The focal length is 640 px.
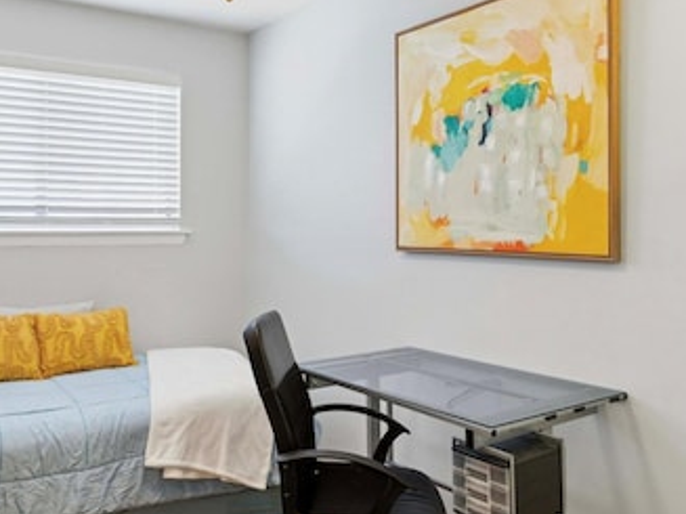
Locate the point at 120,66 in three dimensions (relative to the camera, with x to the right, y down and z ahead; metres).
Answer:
(-1.31, -1.12, 3.58)

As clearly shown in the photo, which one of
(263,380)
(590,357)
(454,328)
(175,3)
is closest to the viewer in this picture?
(263,380)

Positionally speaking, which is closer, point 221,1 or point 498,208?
point 498,208

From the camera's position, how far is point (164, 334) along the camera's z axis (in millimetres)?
3829

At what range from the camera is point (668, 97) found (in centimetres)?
217

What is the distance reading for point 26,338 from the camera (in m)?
2.98

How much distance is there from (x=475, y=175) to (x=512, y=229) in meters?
0.27

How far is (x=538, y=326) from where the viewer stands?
2.53 metres

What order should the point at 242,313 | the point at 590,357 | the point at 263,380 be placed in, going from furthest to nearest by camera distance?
1. the point at 242,313
2. the point at 590,357
3. the point at 263,380

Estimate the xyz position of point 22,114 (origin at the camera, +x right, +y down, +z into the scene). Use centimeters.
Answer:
(-177, -79, 328)

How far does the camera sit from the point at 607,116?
2263mm

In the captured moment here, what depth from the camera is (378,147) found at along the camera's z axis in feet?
10.3

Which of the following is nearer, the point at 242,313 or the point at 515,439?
the point at 515,439

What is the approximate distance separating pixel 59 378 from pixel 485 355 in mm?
1966

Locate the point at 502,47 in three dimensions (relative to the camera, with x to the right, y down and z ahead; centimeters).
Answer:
(58, -80, 255)

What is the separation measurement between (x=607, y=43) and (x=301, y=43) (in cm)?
183

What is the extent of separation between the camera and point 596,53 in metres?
2.28

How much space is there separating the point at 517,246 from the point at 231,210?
2.08 metres

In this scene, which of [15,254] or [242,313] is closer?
[15,254]

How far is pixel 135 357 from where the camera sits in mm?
3463

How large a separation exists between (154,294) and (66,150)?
1004mm

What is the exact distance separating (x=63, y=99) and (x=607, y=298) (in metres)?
2.87

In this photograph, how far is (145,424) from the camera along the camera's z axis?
101 inches
